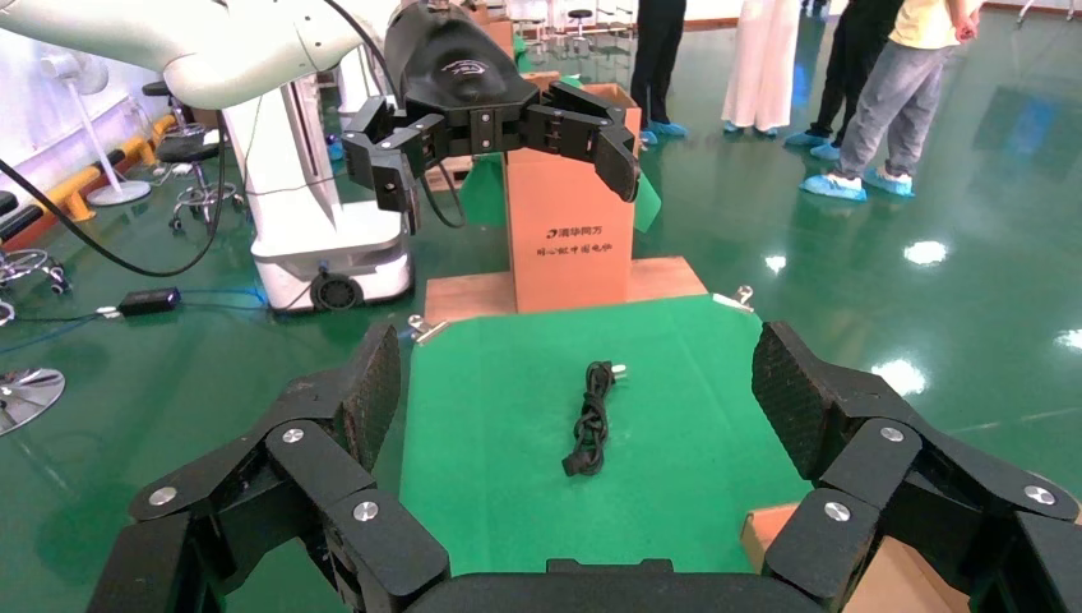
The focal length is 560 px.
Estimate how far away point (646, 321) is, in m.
0.967
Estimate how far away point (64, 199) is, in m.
2.906
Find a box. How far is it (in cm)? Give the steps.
Pixel: (569, 217)
Edges: (510, 232), (632, 224)
Span in the image = √((632 − 510)² + (232 − 224)²) = 122 px
Actual span ≈ 38.3 cm
Distance from the camera = focal length × actual span ÷ span in the image = 560 × 38.3 ÷ 122 = 175.8 cm
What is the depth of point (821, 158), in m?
3.265
